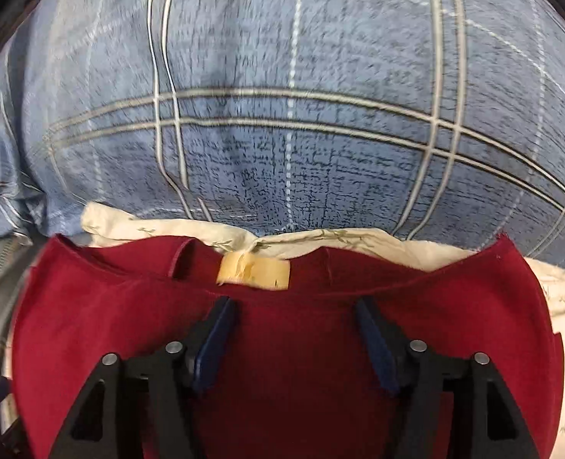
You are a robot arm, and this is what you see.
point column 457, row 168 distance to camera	89 mm
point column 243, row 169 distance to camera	108 mm
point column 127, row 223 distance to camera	129 mm
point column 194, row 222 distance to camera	129 mm
